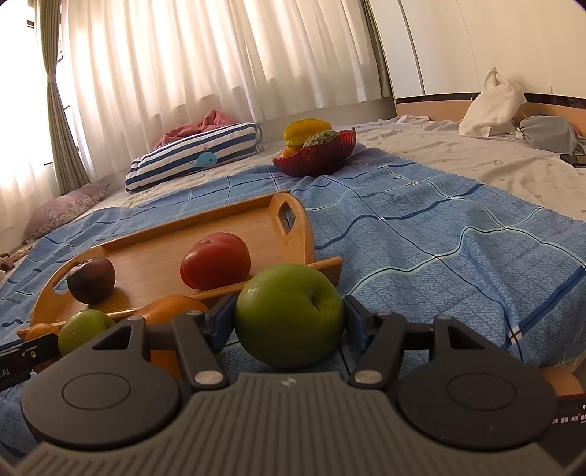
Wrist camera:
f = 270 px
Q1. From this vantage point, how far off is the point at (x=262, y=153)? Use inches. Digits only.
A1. 46.7

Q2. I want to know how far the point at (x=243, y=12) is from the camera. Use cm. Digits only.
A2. 131.9

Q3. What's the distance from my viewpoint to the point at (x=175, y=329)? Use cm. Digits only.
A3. 7.9

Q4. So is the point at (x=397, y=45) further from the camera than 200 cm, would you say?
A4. no

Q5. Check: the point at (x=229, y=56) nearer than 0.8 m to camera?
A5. no

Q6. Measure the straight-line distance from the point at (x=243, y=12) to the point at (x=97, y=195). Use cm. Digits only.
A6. 151.3

